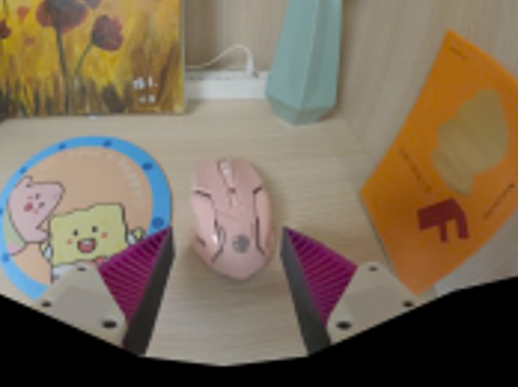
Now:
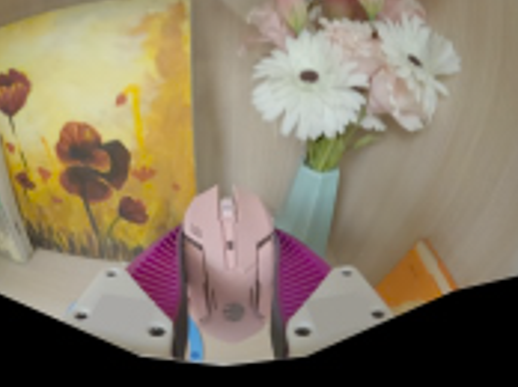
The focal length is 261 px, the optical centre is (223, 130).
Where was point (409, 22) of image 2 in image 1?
out of view
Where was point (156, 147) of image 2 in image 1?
out of view
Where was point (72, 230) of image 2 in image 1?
[40, 77]
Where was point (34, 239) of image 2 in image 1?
[0, 106]
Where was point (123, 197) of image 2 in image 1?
[99, 17]
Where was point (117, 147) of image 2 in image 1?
out of view
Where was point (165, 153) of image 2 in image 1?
out of view
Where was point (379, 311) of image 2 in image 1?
on the gripper
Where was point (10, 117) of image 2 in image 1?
out of view
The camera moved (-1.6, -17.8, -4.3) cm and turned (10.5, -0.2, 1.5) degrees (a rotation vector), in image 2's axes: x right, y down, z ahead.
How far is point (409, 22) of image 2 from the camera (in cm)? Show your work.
Match in image 1: out of view, so can't triangulate
Depth ~ 19.4 cm
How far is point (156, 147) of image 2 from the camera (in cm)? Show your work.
Match in image 1: out of view, so can't triangulate
Depth ~ 32.3 cm
